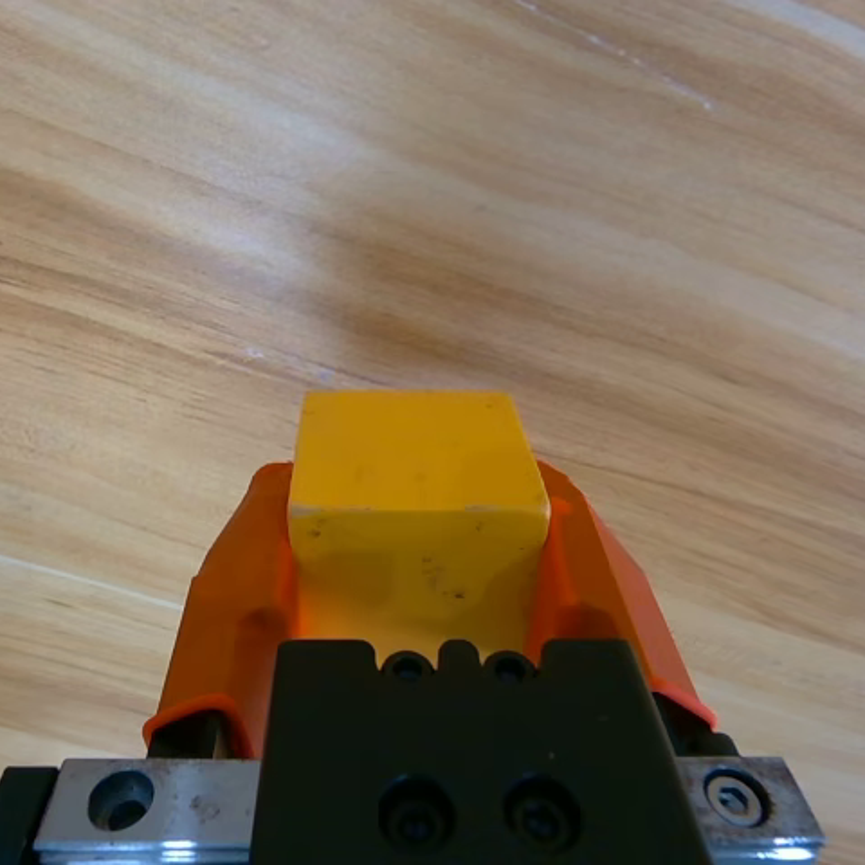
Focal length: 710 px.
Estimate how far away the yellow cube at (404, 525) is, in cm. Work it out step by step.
Physical span: about 4.1 cm
Edge pixels: (289, 525), (546, 525)
Span in the image = 546 - 289 = 257 px
Distance = focal length * physical span / span in the image = 710 * 4.1 / 257 = 11.3 cm
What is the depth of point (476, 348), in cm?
19.1
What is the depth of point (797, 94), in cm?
15.8
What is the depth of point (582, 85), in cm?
15.8
